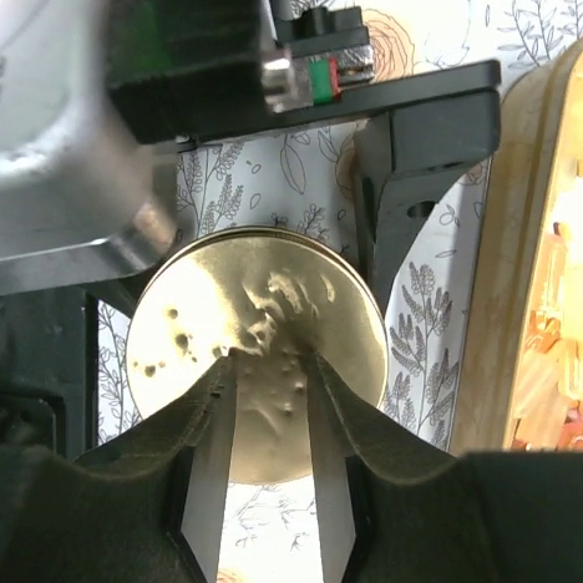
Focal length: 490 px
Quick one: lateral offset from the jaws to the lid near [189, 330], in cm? 2.5 centimetres to the left or so.
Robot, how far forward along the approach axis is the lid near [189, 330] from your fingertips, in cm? About 0.8 centimetres, forward only.
